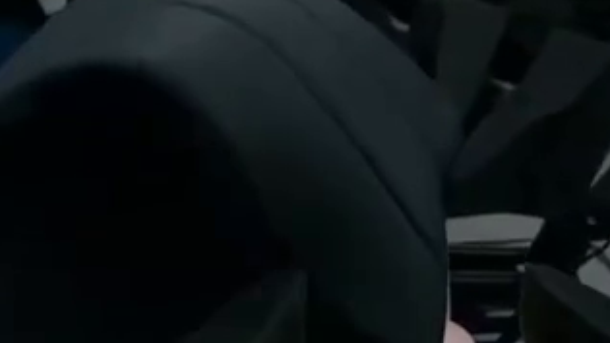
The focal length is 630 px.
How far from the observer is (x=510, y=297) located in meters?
0.792

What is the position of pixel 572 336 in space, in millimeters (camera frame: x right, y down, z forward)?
(37, 22, 82)

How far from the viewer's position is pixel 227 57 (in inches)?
4.33

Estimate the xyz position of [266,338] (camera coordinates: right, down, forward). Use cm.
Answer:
(-0.5, 2.0, 7.7)

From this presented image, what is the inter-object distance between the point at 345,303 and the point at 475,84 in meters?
0.107

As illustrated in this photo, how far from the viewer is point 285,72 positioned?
0.113m

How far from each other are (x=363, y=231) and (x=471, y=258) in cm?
72.4

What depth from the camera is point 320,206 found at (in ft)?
0.361

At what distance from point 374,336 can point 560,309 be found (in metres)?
0.038

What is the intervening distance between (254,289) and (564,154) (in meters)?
0.135

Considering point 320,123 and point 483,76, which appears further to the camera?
point 483,76

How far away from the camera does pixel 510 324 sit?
0.811 metres

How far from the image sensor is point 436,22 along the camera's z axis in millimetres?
211

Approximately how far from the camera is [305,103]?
0.370 ft

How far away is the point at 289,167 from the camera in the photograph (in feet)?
0.355

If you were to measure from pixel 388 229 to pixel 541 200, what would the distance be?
9.7 centimetres

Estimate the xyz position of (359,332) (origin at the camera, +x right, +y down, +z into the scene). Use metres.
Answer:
(0.010, 0.029, 0.112)

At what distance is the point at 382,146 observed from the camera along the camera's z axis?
0.123 meters

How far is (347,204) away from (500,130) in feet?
0.276
